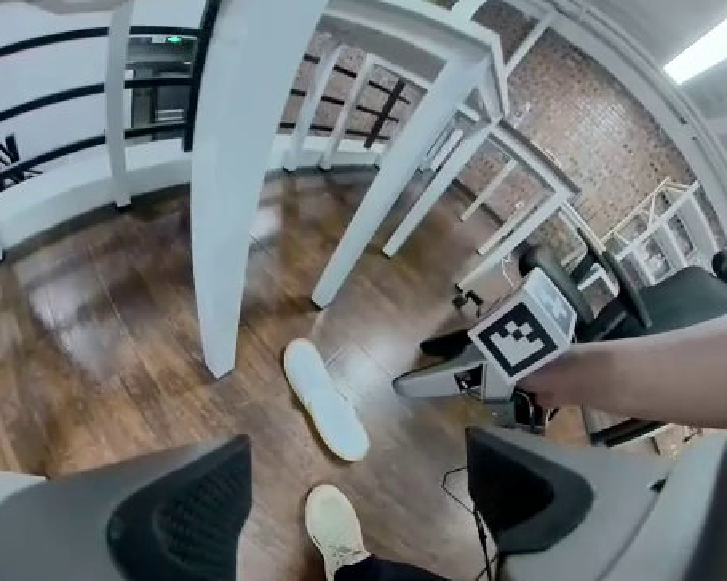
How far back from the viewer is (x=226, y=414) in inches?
18.44

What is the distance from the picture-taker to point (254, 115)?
0.157 metres

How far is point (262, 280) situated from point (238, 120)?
2.143 ft

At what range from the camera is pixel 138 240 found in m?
0.610

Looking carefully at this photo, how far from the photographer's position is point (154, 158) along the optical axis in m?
0.720

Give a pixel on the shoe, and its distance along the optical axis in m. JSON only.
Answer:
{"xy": [334, 529], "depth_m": 0.383}

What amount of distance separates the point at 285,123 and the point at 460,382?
4.746 ft

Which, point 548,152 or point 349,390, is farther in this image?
point 548,152

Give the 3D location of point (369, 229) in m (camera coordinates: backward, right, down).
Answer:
(-0.589, 0.016, -0.151)

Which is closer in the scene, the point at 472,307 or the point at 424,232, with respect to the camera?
the point at 472,307

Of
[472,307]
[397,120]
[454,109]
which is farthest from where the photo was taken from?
[397,120]

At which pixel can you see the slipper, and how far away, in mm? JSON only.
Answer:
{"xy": [323, 399], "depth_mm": 600}

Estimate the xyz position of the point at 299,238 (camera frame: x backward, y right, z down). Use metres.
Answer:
(-0.965, -0.259, -0.216)

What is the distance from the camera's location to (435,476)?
1.970 feet

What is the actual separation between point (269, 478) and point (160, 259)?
2.295 ft

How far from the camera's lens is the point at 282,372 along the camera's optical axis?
601 millimetres

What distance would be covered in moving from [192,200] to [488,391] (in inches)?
13.95

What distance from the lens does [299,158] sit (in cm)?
134.2

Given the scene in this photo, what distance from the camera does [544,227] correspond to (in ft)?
9.230
